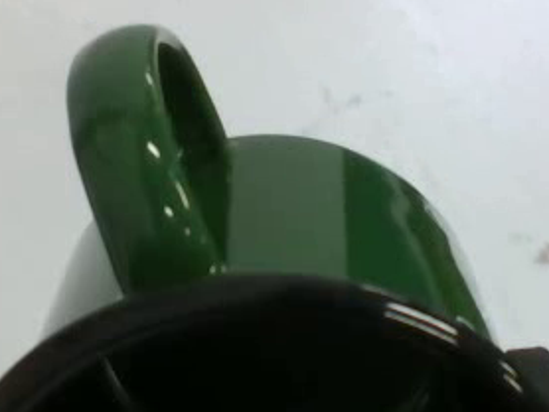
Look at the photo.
**Question:** what depth is the surface at (x=184, y=273) at
**Answer:** 148 mm.

**Question:** Camera-to-surface at (x=498, y=135) range?
**Answer:** 459 mm.

**Question:** Is the camera closer to the surface at (x=461, y=54) than to the surface at (x=500, y=322)?
**Answer:** No.

**Question:** Next, the distance between the surface at (x=303, y=133) and the surface at (x=461, y=54).
**Answer:** 89 mm.

